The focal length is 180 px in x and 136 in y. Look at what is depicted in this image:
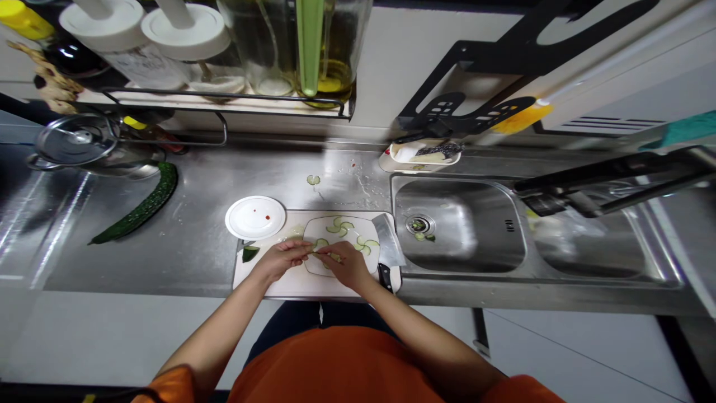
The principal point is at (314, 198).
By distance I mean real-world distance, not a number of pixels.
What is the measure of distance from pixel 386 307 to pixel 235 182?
50.1cm

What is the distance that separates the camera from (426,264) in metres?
0.617

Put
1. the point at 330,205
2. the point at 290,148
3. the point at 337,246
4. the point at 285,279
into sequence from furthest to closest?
1. the point at 290,148
2. the point at 330,205
3. the point at 285,279
4. the point at 337,246

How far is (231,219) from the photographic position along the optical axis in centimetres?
44.2

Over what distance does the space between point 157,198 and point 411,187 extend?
799mm

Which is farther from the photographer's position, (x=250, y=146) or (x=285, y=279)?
(x=250, y=146)

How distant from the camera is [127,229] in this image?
1.439ft

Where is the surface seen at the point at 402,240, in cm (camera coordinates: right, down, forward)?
(32.6, 20.7, 65.9)

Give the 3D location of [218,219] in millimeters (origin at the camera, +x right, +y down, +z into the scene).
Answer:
(-257, 77, 472)

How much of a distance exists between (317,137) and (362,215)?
1.030ft

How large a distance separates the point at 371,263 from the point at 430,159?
370mm

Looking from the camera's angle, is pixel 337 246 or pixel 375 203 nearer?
pixel 337 246

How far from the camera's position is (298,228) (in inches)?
17.89

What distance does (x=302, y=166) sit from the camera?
0.521 m

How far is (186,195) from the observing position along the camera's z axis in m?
0.494

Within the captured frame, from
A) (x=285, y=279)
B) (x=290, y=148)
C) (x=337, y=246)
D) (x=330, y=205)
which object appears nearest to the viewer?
(x=337, y=246)

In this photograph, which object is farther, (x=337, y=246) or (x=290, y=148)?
(x=290, y=148)

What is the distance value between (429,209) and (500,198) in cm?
19.7

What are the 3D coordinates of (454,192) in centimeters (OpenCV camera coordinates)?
(50.7, -2.5, 64.6)

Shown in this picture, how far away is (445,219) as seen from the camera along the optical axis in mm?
683

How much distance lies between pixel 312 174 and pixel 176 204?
0.387 metres

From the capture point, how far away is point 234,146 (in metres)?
0.535

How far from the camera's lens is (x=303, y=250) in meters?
0.349
